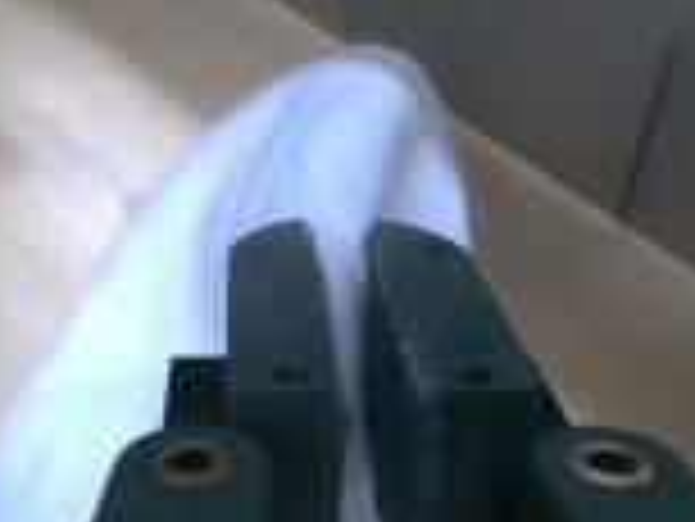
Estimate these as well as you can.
### depth of point column 306, row 338
8.0 centimeters

### What's the straight distance from point column 429, row 97 over to point column 61, row 206?
6.9 centimeters

### how far between point column 306, row 338 and point column 97, row 320
9.0 centimeters

